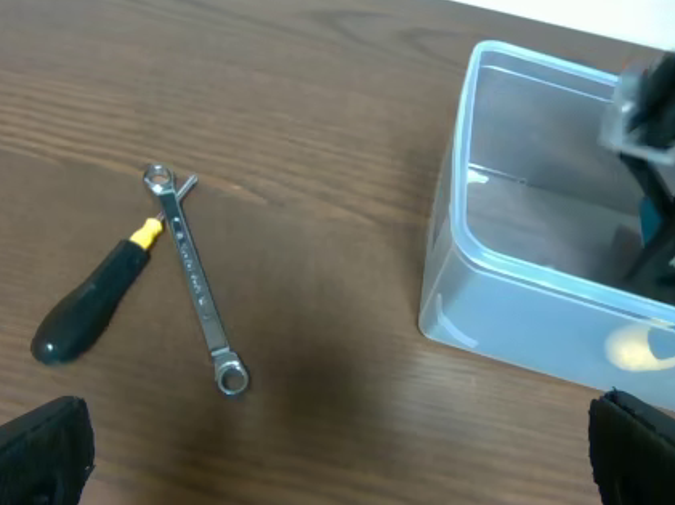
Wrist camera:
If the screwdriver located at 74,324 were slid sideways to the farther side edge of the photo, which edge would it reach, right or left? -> Right
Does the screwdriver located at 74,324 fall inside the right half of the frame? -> No
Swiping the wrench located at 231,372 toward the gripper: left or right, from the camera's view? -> Right
